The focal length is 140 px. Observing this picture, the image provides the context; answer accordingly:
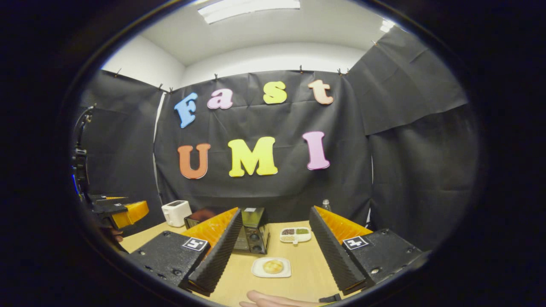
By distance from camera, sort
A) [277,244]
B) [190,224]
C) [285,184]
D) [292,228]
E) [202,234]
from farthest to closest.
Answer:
[285,184]
[292,228]
[277,244]
[190,224]
[202,234]

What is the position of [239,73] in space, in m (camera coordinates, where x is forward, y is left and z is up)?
(1.037, 0.325, 0.865)

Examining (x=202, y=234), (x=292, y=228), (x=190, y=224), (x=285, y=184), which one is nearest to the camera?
(x=202, y=234)

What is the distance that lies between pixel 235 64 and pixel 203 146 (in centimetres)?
125.1

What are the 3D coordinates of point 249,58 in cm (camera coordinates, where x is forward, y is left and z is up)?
(129.5, 31.1, 139.0)

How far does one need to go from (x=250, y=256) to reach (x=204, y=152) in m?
0.865

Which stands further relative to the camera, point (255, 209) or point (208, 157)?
point (208, 157)

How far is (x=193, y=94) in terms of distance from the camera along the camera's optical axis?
0.978m

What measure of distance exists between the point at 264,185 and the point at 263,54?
5.672ft

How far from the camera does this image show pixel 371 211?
84.7cm

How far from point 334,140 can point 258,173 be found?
2.056ft

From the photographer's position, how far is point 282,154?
3.184ft

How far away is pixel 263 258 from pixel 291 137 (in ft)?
2.847

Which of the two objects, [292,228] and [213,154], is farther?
[213,154]

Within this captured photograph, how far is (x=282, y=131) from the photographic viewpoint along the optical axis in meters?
1.000

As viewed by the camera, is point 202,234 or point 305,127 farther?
point 305,127

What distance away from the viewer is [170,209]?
60.8 centimetres

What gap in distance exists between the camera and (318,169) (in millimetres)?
946

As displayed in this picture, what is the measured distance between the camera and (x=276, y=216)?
35.35 inches

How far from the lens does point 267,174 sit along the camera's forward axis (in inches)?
37.46

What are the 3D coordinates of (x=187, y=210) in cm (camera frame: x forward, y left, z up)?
(74.9, 61.3, -43.7)

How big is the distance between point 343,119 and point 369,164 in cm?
46.9

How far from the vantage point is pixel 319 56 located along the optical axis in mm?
1194
